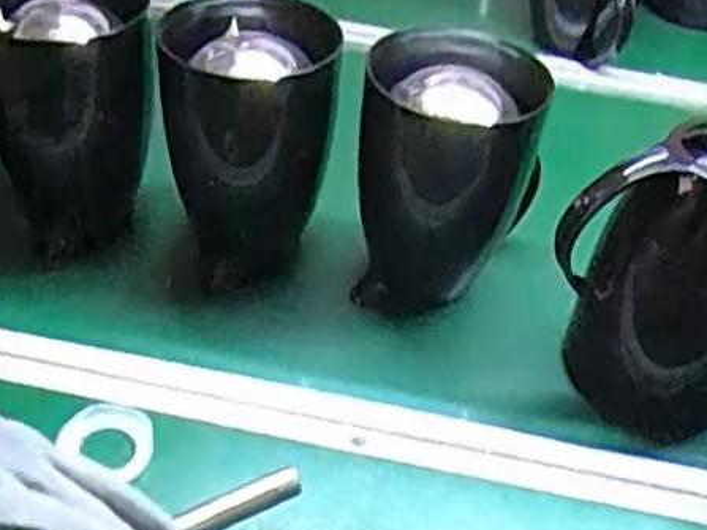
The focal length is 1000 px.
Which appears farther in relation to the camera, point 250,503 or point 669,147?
point 669,147

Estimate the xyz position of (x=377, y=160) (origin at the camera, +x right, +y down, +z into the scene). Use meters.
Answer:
(0.017, -0.075, 0.724)

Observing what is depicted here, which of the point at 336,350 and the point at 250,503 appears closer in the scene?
the point at 250,503

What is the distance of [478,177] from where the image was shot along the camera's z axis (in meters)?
0.724

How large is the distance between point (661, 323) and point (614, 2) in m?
0.499

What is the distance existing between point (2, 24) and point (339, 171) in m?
0.264

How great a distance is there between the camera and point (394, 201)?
750 millimetres

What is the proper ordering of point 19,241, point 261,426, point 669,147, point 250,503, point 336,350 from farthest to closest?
1. point 19,241
2. point 336,350
3. point 261,426
4. point 669,147
5. point 250,503

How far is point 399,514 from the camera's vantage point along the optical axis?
0.631m

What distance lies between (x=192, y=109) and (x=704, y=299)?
378 mm

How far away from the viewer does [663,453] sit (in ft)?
2.269

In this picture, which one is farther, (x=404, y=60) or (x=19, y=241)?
(x=19, y=241)

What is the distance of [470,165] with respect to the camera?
2.354 ft

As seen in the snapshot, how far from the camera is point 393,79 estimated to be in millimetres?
724

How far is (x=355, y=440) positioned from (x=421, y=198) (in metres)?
0.187

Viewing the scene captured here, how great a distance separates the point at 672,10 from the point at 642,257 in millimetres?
682

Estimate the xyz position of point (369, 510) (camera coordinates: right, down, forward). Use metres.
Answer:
(0.010, 0.155, 0.630)

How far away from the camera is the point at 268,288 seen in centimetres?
82.7

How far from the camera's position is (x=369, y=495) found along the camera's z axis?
0.636 metres

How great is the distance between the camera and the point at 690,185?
0.626 metres

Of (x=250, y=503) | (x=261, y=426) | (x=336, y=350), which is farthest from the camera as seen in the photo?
(x=336, y=350)

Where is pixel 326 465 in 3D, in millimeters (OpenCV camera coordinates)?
(-17, 131, 649)

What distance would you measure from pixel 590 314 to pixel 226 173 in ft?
0.990
